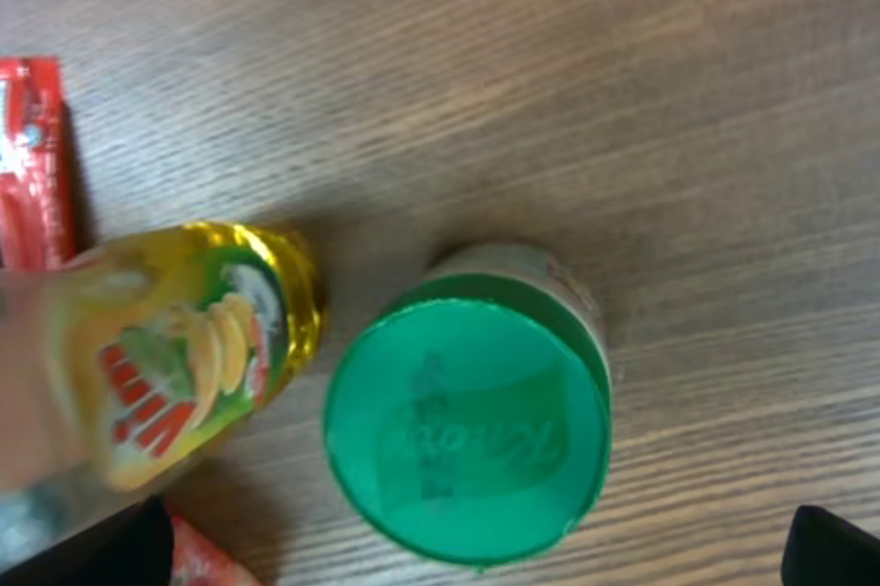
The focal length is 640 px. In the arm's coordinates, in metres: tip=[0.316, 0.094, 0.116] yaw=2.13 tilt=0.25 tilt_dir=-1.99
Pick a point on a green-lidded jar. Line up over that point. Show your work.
Green-lidded jar: at (469, 394)
Going straight down, the gripper lands at: (502, 435)
Gap right in the picture ≈ -0.008 m
Gap up in the picture ≈ 0.008 m
Picture right, in the arm's axes = (cos(yaw), sin(yaw)) = (cos(2.13), sin(2.13)) = (-0.531, 0.848)
Picture up, in the arm's axes = (-sin(yaw), cos(yaw)) = (-0.848, -0.531)
Move = gap right × picture right + gap up × picture up = -0.008 × (-0.531, 0.848) + 0.008 × (-0.848, -0.531) = (-0.003, -0.011) m
New position = tip + move = (0.316, 0.094) + (-0.003, -0.011) = (0.313, 0.083) m
Length of the move = √((-0.003)² + (-0.011)²) = 0.011 m
Lined up already (within 0.02 m)? 0.011 < 0.02, so yes
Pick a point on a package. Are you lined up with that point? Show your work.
Package: at (10, 85)
Going straight down, the gripper lands at: (502, 435)
Gap right in the picture ≈ -0.186 m
Gap up in the picture ≈ 0.080 m
Picture right, in the arm's axes = (cos(yaw), sin(yaw)) = (cos(2.13), sin(2.13)) = (-0.531, 0.848)
Picture up, in the arm's axes = (-sin(yaw), cos(yaw)) = (-0.848, -0.531)
Move = gap right × picture right + gap up × picture up = -0.186 × (-0.531, 0.848) + 0.080 × (-0.848, -0.531) = (0.031, -0.200) m
New position = tip + move = (0.316, 0.094) + (0.031, -0.200) = (0.347, -0.106) m
Length of the move = √(0.031² + (-0.200)²) = 0.202 m
Lined up (within 0.02 m)? 0.202 ≥ 0.02, so no
